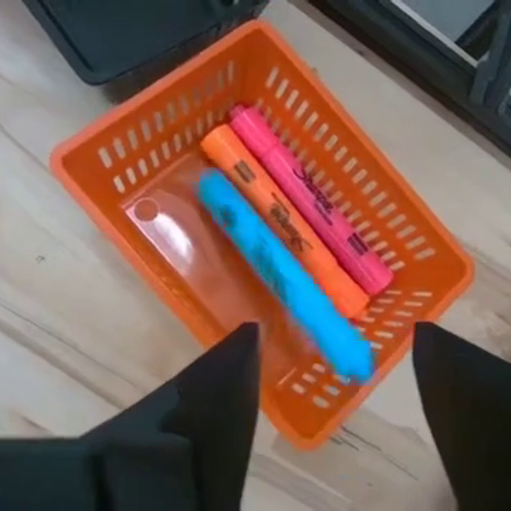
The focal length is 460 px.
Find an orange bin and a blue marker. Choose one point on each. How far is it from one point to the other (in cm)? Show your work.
Orange bin: at (121, 142), depth ~ 19.3 cm
Blue marker: at (284, 277), depth ~ 20.0 cm
Difference across the image ~ 8.9 cm
Depth difference = 20.0 - 19.3 = 0.7 cm
Straight-line distance = sqrt(difference across the image**2 + depth difference**2) = sqrt(8.9**2 + 0.7**2) = 8.9 cm
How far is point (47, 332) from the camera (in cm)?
21.4
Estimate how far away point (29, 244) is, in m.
0.218
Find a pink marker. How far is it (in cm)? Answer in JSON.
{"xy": [312, 206], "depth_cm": 23.7}
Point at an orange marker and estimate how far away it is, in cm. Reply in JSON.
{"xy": [268, 213], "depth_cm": 23.4}
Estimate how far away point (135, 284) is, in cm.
22.7
